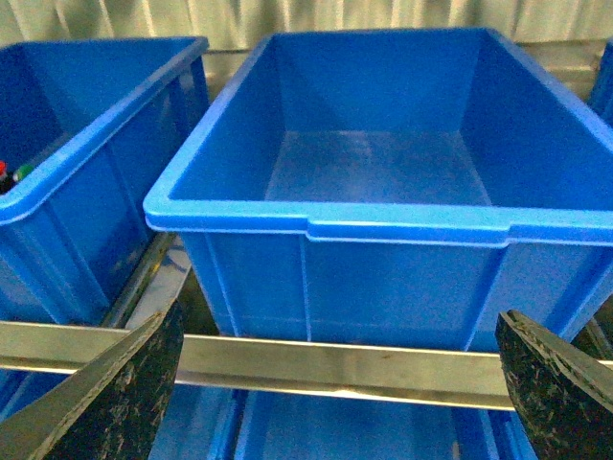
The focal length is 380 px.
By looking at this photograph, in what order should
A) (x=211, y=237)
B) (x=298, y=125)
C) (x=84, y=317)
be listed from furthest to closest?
(x=298, y=125)
(x=84, y=317)
(x=211, y=237)

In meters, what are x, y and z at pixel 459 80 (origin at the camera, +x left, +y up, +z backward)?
(-0.256, 0.256, -0.631)

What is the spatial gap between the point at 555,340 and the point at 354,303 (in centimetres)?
22.3

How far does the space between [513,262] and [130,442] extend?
9.70 inches

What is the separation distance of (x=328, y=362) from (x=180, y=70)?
444 millimetres

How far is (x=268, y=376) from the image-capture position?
0.358m

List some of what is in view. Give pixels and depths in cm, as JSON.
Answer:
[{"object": "crossbar", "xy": [335, 368], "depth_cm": 33.5}, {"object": "box", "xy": [326, 225], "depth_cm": 23.3}]

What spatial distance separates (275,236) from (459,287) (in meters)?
0.137

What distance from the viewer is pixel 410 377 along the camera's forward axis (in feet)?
1.091

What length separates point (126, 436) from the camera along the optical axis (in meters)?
0.075

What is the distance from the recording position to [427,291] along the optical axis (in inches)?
11.10

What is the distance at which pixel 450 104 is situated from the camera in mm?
653

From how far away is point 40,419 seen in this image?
0.061 metres

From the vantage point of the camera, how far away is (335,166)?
2.024ft

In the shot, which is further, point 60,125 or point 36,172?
point 60,125

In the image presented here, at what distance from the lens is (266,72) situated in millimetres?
571

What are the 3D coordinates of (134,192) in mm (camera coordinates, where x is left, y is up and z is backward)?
(199, 49, -441)

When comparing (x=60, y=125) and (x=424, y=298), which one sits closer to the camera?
(x=424, y=298)
